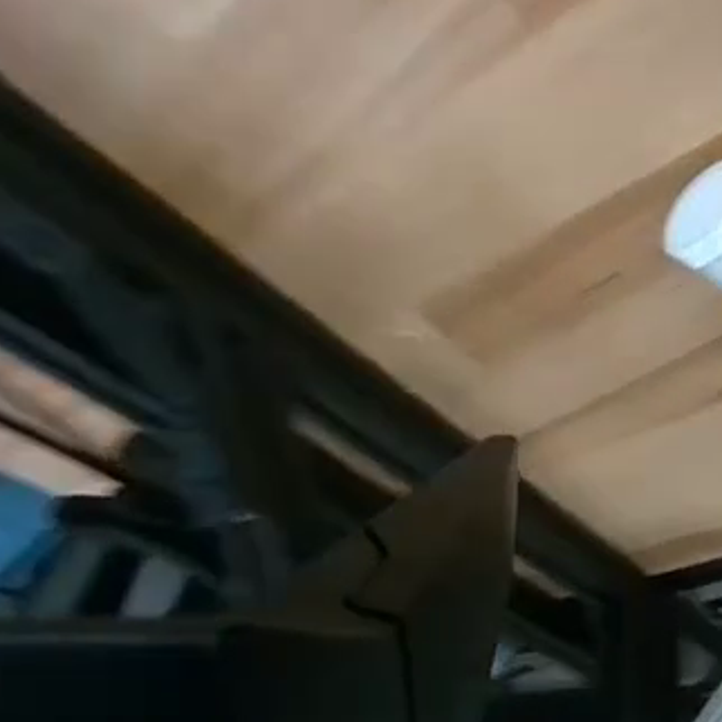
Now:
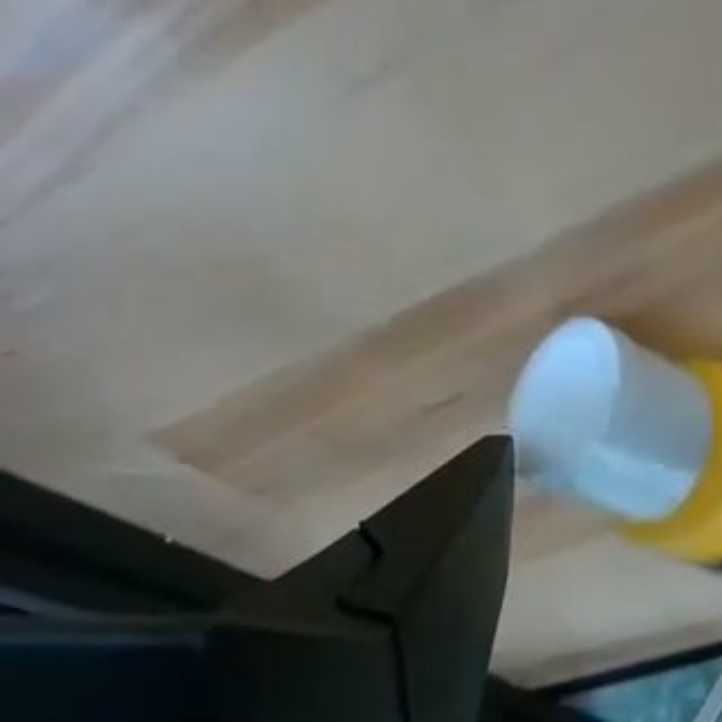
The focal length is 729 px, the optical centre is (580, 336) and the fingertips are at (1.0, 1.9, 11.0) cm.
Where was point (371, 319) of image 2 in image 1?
[564, 214]
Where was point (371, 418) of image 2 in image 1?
[557, 292]
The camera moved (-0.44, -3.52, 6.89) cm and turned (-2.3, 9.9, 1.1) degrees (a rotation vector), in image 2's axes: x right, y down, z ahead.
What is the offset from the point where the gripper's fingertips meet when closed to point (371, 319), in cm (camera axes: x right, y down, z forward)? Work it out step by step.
In image 1: (564, 214)
Lens distortion: small
Without the rotation = (564, 214) rotated by (2.3, -9.9, -1.1) degrees = (433, 183)
Disparity in y = 183 - 319 = -136 px
Pixels from centre = 183 - 336 = -153 px
Depth = (focal length * move down - pixels from centre * move ahead) / disparity = (729 * (-3.52) - (-153) * 6.89) / (-136) = (-2566.08 - (-1054.17)) / (-136) = -1511.91 / (-136) = 11.1 cm
Right of the camera = (x - centre x) * depth / focal length = (371 - 580) * 11.1 / 729 = -3.2 cm
Down from the camera = (y - centre y) * depth / focal length = (319 - 336) * 11.1 / 729 = -0.3 cm
From the fingertips = (right, down, depth) - fingertips = (-3.2, -0.3, 11.1) - (1.0, 1.9, 11.0) = (-4.2, -2.2, 0.1) cm
If I closed now, would that point be between the fingertips? no
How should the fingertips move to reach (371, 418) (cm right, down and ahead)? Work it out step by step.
In image 1: (557, 292)
Lens distortion: small
Without the rotation = (557, 292) rotated by (2.3, -9.9, -1.1) degrees = (427, 263)
Disparity in y = 263 - 418 = -155 px
Pixels from centre = 263 - 336 = -73 px
Depth = (focal length * move down - pixels from centre * move ahead) / disparity = (729 * (-3.52) - (-73) * 6.89) / (-155) = (-2566.08 - (-502.97)) / (-155) = -2063.11 / (-155) = 13.3 cm
Right of the camera = (x - centre x) * depth / focal length = (371 - 580) * 13.3 / 729 = -3.8 cm
Down from the camera = (y - centre y) * depth / focal length = (418 - 336) * 13.3 / 729 = 1.5 cm
From the fingertips = (right, down, depth) - fingertips = (-3.8, 1.5, 13.3) - (1.0, 1.9, 11.0) = (-4.8, -0.4, 2.3) cm
If I closed now, would that point be between the fingertips? no
